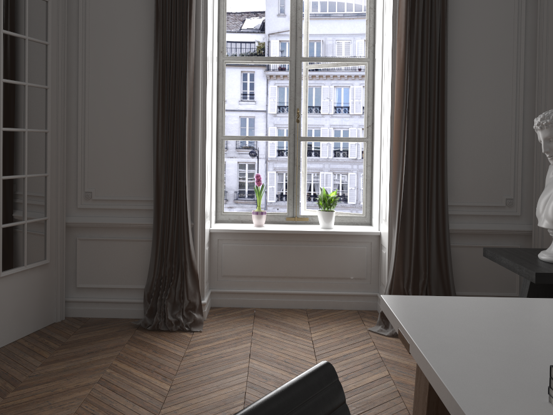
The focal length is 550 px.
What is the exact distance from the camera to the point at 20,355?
3.73 m

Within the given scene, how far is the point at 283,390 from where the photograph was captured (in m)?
1.16

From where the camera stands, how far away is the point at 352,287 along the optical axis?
493cm

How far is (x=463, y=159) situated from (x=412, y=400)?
6.69ft

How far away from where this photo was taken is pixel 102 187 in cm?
447

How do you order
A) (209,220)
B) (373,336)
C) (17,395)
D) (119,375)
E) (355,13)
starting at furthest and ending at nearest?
(355,13), (209,220), (373,336), (119,375), (17,395)

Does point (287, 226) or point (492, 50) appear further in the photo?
point (287, 226)

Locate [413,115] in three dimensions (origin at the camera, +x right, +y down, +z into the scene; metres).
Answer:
(1.06, -0.71, 4.27)

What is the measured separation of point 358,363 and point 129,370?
1.47m

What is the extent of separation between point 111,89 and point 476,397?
370 centimetres

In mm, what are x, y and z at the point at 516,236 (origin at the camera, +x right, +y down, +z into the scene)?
(1923, 225, 4534)

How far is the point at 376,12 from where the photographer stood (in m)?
4.94

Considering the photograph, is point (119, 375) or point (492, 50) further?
point (492, 50)

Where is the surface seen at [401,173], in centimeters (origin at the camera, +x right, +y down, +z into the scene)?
(97, -27, 431)

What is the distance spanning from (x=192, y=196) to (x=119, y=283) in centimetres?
94

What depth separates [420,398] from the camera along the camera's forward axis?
2.20 meters

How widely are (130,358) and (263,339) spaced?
0.97 metres

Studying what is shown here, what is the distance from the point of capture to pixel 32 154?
13.2ft

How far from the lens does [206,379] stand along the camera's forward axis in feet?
11.3

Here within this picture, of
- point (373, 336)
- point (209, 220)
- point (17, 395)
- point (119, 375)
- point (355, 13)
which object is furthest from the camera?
point (355, 13)

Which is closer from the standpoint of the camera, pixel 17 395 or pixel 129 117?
pixel 17 395

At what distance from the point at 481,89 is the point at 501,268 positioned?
4.73 ft

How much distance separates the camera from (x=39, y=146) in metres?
4.07
